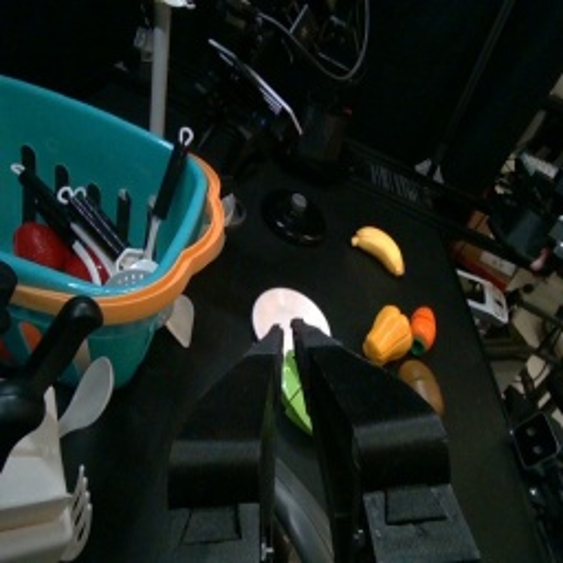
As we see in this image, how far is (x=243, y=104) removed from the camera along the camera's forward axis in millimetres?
398

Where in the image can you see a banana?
(379, 251)

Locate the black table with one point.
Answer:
[473, 377]

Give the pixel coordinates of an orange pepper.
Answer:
(390,335)
